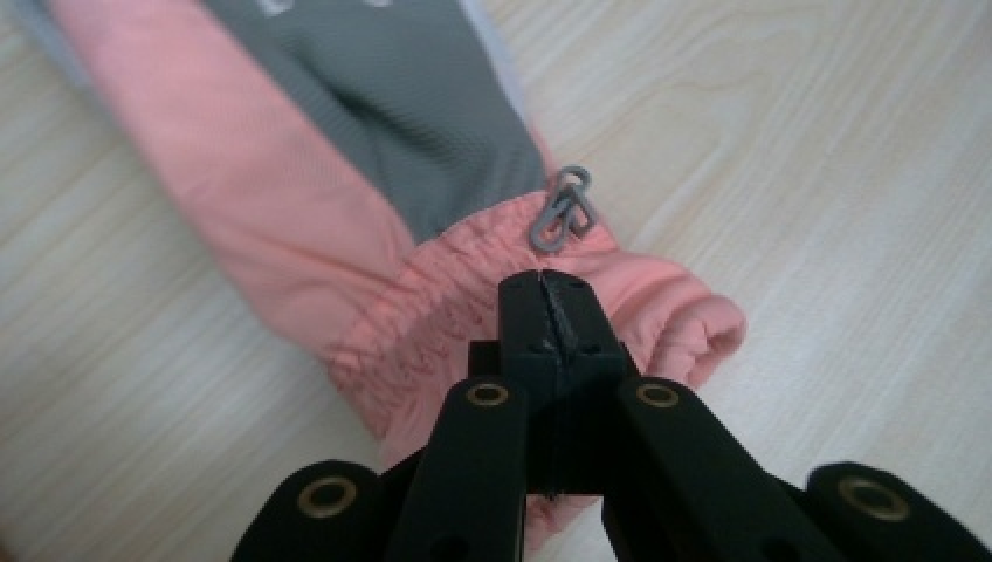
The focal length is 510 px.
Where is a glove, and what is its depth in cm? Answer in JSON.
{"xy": [321, 118], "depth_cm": 14.6}
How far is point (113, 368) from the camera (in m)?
0.14
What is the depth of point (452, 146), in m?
0.15
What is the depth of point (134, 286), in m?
0.15
